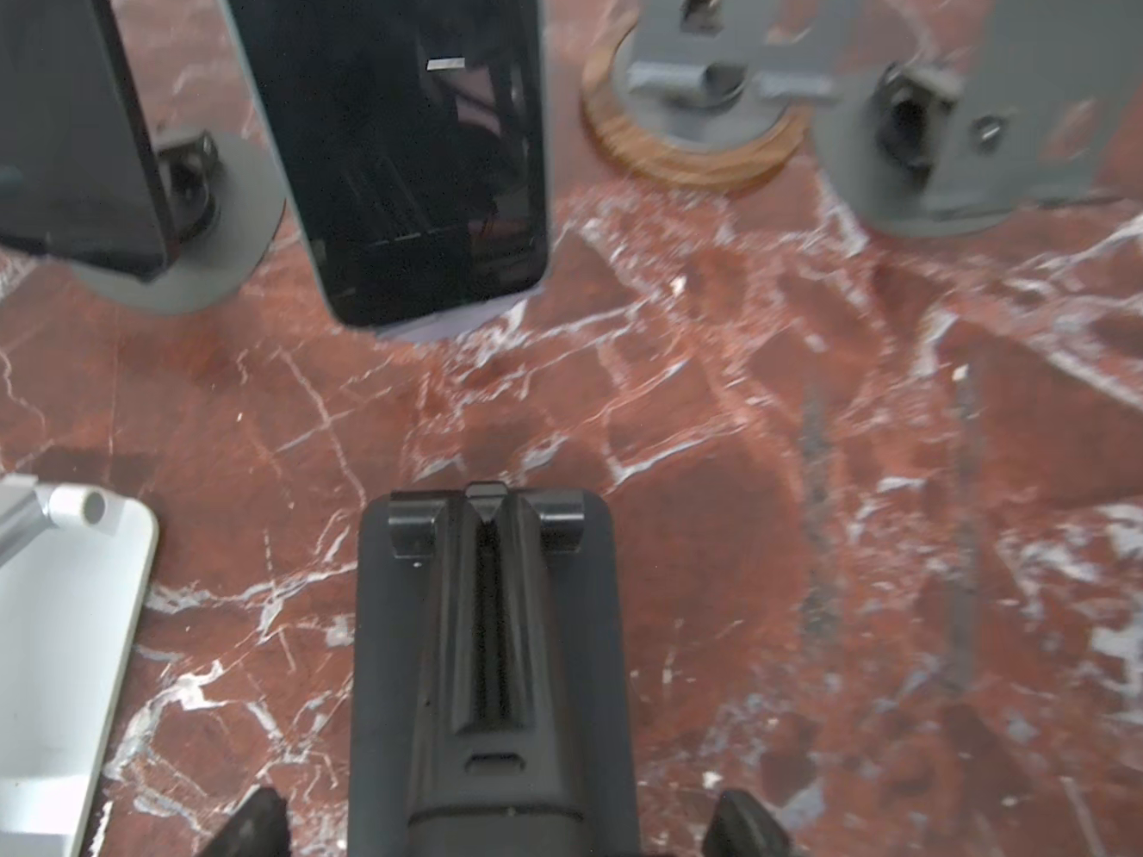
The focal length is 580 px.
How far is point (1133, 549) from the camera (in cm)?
18.8
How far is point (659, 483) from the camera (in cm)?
19.6
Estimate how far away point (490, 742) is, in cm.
8.9
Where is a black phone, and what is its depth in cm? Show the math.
Location: (389, 54)
Opposite edges: (274, 146), (543, 136)
Size in pixels = √((543 − 274)² + (146 − 136)²) = 269 px
True size ≈ 6.9 cm
Depth = focal length × true size / size in pixels = 580 × 6.9 / 269 = 14.9 cm
